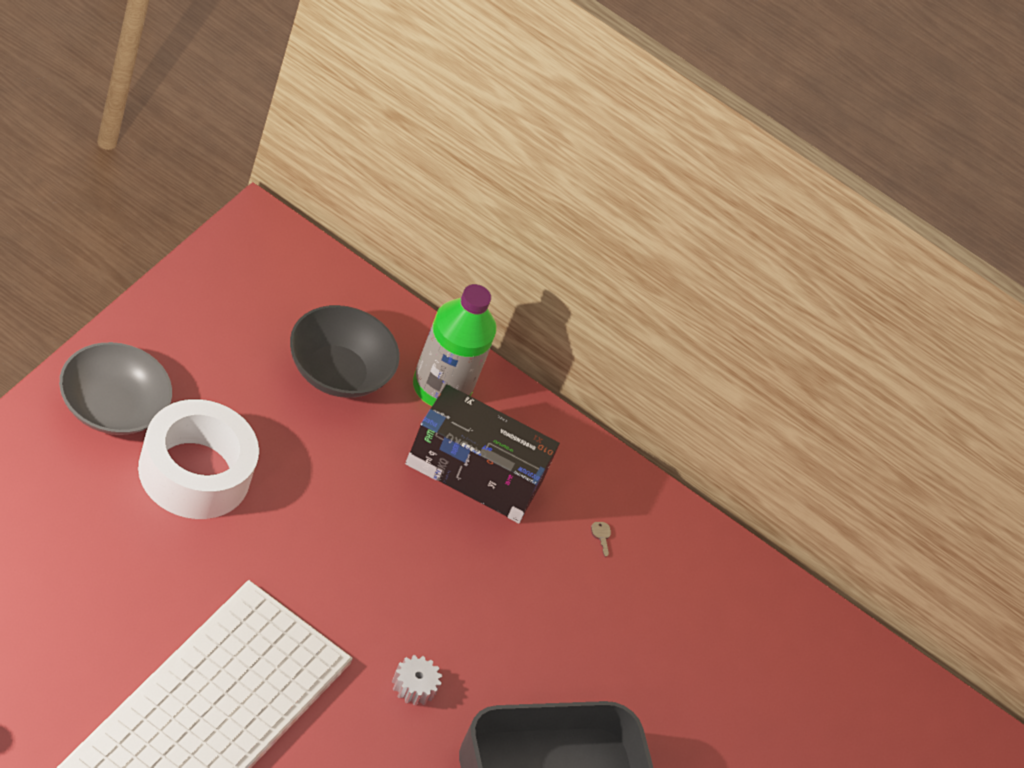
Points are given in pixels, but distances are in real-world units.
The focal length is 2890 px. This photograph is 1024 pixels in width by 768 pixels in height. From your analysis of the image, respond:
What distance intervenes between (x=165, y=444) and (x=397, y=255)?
380 mm

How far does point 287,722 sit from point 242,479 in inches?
10.36

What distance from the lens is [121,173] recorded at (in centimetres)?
409.5

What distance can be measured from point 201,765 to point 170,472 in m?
0.316

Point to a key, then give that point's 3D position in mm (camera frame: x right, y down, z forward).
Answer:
(601, 534), at (93, 157, 3009)

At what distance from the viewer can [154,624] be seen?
280.3cm

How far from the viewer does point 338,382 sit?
3.043 m

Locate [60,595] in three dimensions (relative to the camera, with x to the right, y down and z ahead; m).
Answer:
(-0.437, 0.204, 2.796)

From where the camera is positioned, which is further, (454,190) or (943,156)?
(943,156)

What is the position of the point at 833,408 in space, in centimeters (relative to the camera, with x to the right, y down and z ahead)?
(32.4, 2.5, 291.2)

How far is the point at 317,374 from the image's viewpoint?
9.980ft

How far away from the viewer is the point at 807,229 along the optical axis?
2.792m

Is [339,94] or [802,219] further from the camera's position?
[339,94]

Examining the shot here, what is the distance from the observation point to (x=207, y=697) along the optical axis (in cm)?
274.8

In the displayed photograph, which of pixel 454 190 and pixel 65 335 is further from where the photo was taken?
pixel 65 335

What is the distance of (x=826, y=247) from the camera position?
9.158ft

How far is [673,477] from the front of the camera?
310.7 cm

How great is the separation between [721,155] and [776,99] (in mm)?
1771

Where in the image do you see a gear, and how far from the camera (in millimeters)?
(416, 680), 2818 millimeters
